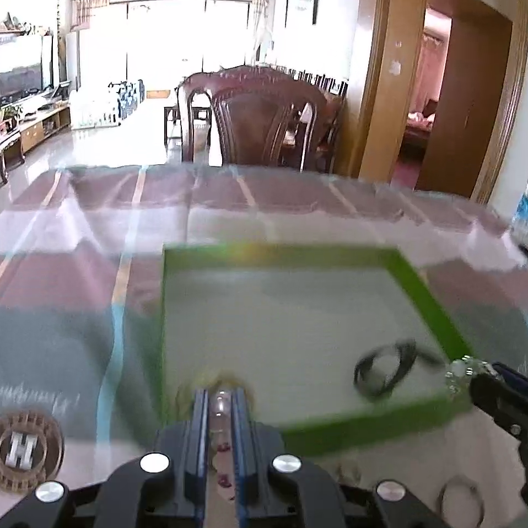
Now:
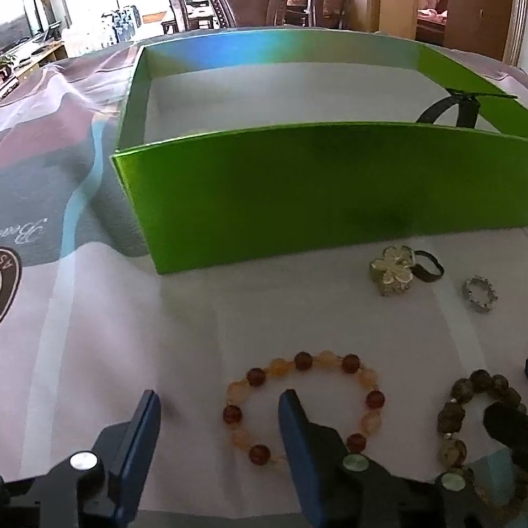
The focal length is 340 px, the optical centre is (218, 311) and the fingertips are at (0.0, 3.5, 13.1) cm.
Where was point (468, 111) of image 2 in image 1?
[406, 361]
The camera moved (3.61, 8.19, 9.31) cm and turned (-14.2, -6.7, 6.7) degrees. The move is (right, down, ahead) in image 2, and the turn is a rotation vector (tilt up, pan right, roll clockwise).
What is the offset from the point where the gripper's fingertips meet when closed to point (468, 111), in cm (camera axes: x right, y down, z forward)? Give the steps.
Match in image 1: (406, 361)
Lens distortion: too large to triangulate
Depth ≈ 13.4 cm
Right of the camera ≈ 15.0 cm
Down from the camera ≈ -12.0 cm
Offset = (right, down, depth) - fingertips = (15.0, -12.0, 13.4) - (0.0, 3.5, 13.1) = (15.0, -15.5, 0.3) cm
Between the fingers? no
